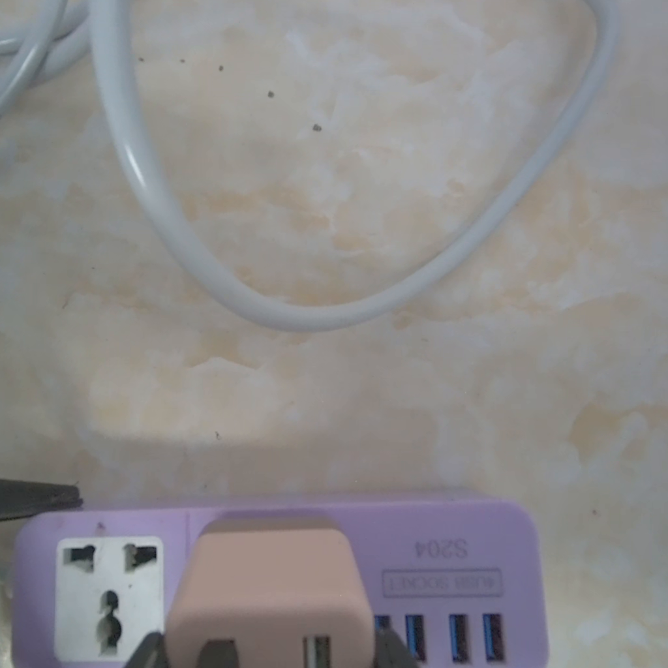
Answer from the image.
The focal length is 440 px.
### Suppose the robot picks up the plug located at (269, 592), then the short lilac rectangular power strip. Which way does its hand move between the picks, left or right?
right

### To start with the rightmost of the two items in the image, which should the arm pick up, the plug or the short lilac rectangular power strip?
the short lilac rectangular power strip

